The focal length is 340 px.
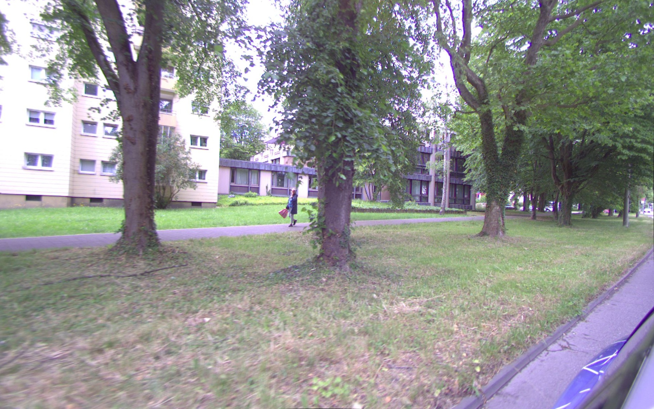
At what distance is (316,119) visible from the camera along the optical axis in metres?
4.80

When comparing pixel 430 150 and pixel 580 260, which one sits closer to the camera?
pixel 580 260

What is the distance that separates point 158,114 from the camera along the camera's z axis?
26.9ft

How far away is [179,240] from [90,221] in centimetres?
679

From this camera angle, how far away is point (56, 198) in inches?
849

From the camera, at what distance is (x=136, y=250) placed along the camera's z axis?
6907mm

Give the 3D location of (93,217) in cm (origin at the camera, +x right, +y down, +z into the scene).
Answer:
(-970, 71, 1428)

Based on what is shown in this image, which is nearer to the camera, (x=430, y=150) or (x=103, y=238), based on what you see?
(x=103, y=238)

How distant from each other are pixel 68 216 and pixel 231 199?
51.9 ft

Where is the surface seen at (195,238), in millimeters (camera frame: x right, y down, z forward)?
(-3745, 1083, 9958)

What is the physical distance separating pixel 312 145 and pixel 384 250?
4.45 m

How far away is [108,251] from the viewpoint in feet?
22.8

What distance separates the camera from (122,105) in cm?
663

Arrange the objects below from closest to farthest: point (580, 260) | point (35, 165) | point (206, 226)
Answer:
point (580, 260)
point (206, 226)
point (35, 165)

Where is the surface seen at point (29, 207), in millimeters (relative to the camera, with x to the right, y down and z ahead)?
(-17032, 378, 19623)

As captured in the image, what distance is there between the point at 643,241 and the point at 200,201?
86.9 ft

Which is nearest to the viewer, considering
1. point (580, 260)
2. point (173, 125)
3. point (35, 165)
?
point (580, 260)

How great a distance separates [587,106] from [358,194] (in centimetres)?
2722

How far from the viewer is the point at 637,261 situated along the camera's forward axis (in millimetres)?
8640

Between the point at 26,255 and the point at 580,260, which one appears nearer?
the point at 26,255

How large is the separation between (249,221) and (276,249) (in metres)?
7.38

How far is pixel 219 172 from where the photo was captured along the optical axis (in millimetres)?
32907

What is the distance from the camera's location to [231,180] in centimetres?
3899
